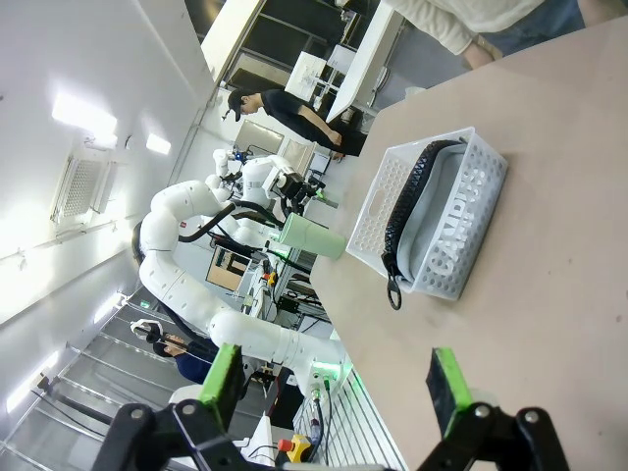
Input: Where along the depth axis is point (x=101, y=332), counting from the camera? Give it in centimeters.
Output: 401 centimetres from the camera.
Input: How far does point (x=70, y=319) lie from the point of view of this shot? Give it in centimeters.
Output: That's 337 centimetres.
Input: How far off is point (x=159, y=98) from whoever took this picture? Give it in centimeters.
Output: 370 centimetres.
Input: What distance is point (x=142, y=196) from the camera at? Give it in centimeters.
Output: 450 centimetres.
Input: What distance is point (x=516, y=401) from the camera at? Give it in centimeters.
Output: Estimated at 27 centimetres.
Input: Depth to point (x=552, y=143), please. Give it in centimeters.
Output: It's 32 centimetres away.
Input: How much distance separates the camera from point (x=132, y=24)? Give it in centimeters.
Output: Approximately 235 centimetres.
